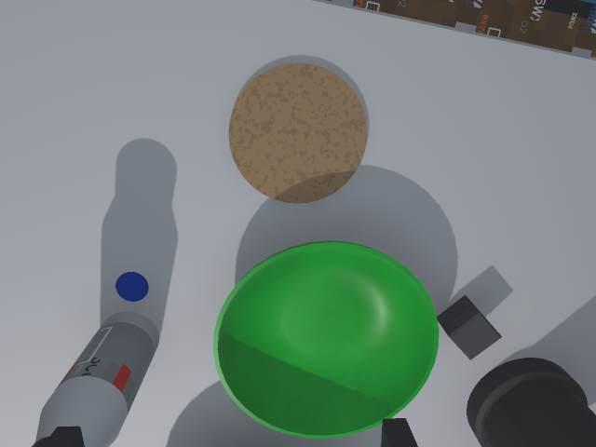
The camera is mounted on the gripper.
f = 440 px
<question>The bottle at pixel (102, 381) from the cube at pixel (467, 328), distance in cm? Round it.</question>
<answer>24</answer>
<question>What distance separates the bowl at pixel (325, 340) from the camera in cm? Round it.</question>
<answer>33</answer>
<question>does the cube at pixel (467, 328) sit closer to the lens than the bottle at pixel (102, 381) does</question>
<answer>No</answer>
